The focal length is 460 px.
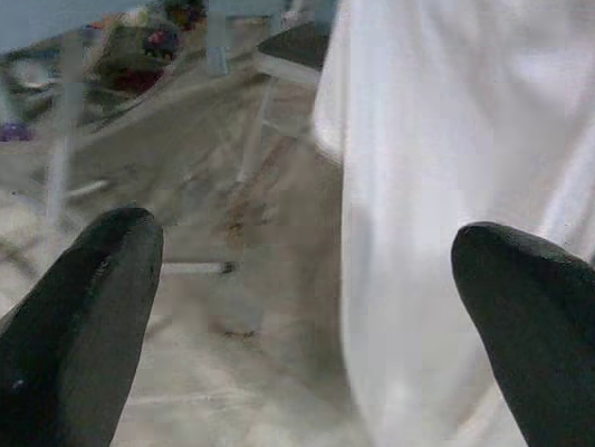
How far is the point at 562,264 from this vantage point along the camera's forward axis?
3.04 inches

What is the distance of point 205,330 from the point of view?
0.94 m

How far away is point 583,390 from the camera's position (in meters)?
0.06

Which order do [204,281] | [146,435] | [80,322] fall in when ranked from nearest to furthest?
[80,322], [146,435], [204,281]

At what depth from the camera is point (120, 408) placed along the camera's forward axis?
0.08m

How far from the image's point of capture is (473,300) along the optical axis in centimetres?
9.6

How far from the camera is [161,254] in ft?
0.33

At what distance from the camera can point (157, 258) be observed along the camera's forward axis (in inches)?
3.83

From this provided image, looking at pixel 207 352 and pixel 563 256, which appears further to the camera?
pixel 207 352

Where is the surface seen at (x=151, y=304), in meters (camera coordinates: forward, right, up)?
(0.095, -0.031, -0.017)

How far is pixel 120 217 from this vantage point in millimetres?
89

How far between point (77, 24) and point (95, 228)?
1.388 feet

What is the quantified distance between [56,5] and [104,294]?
1.425 feet

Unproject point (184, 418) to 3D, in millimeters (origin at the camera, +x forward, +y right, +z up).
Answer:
(828, -205, -353)

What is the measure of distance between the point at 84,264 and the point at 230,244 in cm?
103.7

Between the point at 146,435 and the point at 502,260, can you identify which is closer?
the point at 502,260

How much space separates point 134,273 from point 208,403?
842 millimetres

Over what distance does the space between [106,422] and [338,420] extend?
0.85 metres

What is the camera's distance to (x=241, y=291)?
39.61 inches

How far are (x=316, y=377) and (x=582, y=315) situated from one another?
87.2 centimetres

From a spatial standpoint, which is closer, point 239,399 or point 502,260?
point 502,260

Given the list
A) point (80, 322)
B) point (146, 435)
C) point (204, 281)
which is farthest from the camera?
point (204, 281)

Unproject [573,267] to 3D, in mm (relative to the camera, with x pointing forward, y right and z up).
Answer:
(77, 46, -7)
